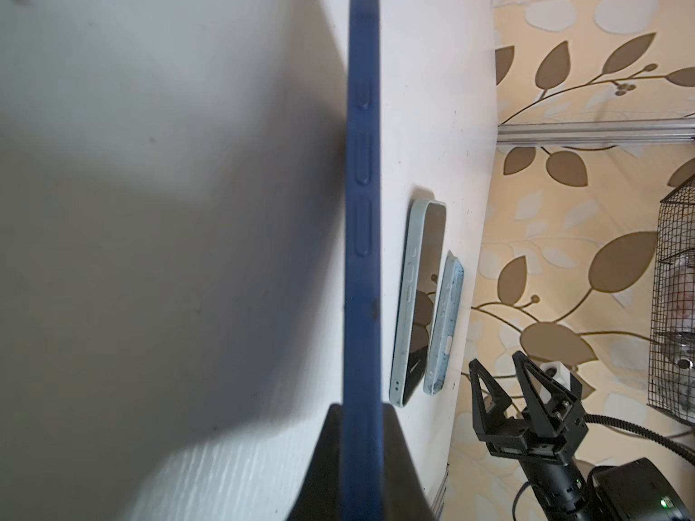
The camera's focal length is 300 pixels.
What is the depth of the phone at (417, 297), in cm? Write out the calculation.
Physical size ≈ 14.5 cm
Edges: (404, 404), (430, 199)
Size in the image = √((430 − 404)² + (404 − 199)²) = 207 px
Distance = focal length × physical size ÷ size in the image = 300 × 14.5 ÷ 207 = 21.0 cm
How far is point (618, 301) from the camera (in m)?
0.601
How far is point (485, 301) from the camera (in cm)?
70.1
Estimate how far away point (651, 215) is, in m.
0.606
